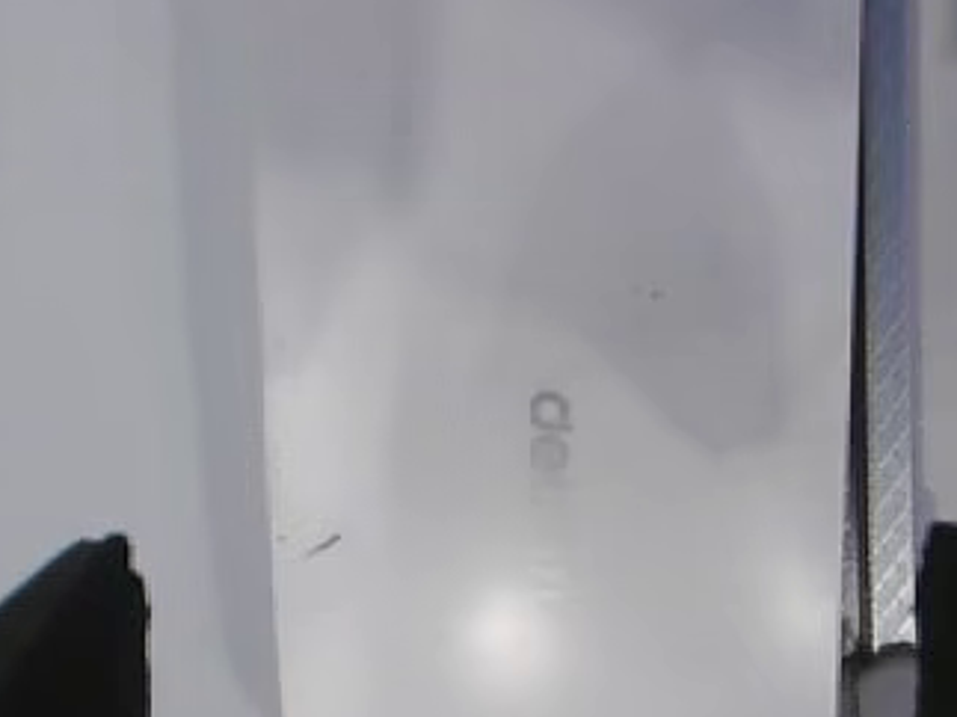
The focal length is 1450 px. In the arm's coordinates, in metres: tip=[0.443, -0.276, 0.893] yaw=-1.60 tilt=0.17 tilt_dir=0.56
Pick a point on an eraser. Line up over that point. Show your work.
Eraser: at (552, 407)
Spot straight below the gripper: (553, 434)
Error right in the picture ≈ 0.000 m
Error up in the picture ≈ 0.004 m
Picture right, in the arm's axes = (cos(yaw), sin(yaw)) = (cos(-1.60), sin(-1.60)) = (-0.029, -1.000)
Picture up, in the arm's axes = (-sin(yaw), cos(yaw)) = (1.000, -0.029)
Move = error right · picture right + error up · picture up = 0.000 · (-0.029, -1.000) + 0.004 · (1.000, -0.029) = (0.004, 0.000) m
New position = tip + move = (0.443, -0.276) + (0.004, 0.000) = (0.447, -0.276) m
Length of the move = √(0.004² + 0.000²) = 0.004 m
Lined up before the move (within 0.02 m)? 0.004 < 0.02, so yes
